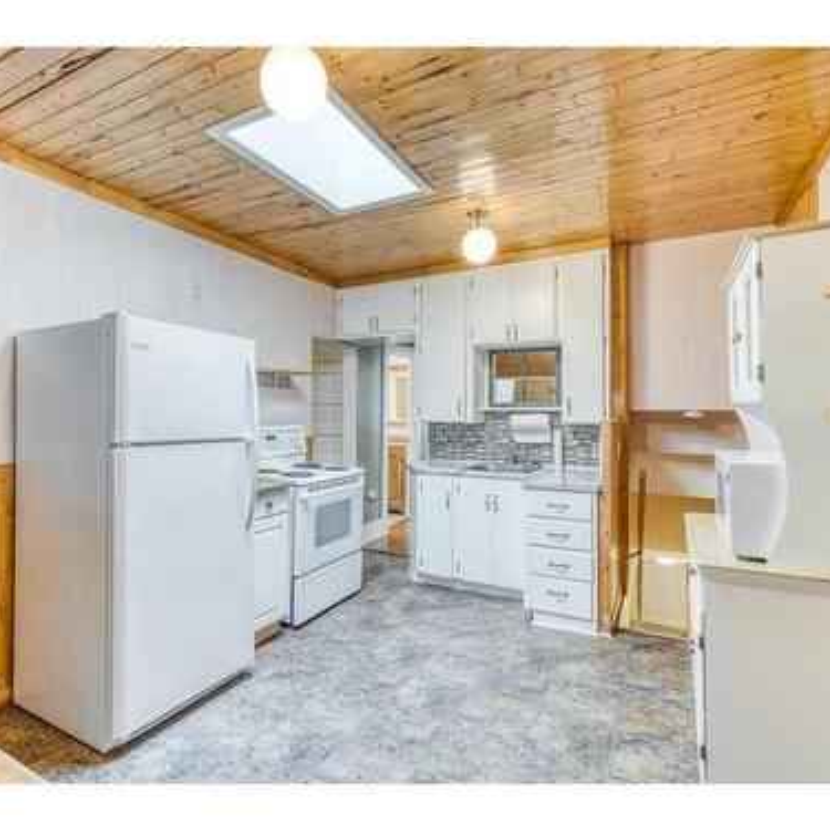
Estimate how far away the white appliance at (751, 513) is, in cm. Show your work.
Endpoints: (751, 450), (751, 561)
Real size ≈ 35.5 cm
Apparent size = 561 − 450 = 111 px
Focal length ≈ 540 px
Distance from the camera = focal length × real size ÷ apparent size = 540 × 35.5 ÷ 111 = 172.7 cm
